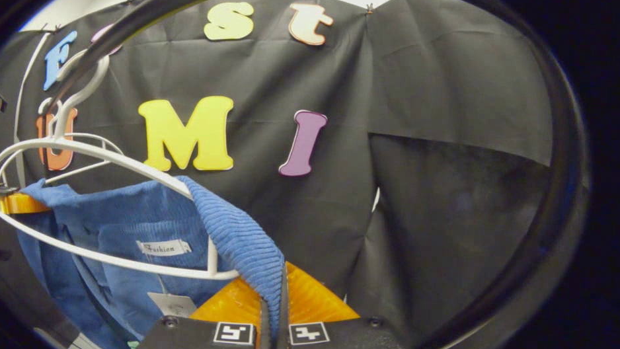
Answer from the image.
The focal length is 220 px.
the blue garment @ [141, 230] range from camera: 5.7 inches
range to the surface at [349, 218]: 35.0 inches
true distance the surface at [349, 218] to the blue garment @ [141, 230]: 32.7 inches
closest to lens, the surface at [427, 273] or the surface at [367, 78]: The surface at [427, 273]
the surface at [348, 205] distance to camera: 34.4 inches
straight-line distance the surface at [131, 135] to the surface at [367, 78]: 36.1 inches
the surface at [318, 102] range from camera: 28.9 inches
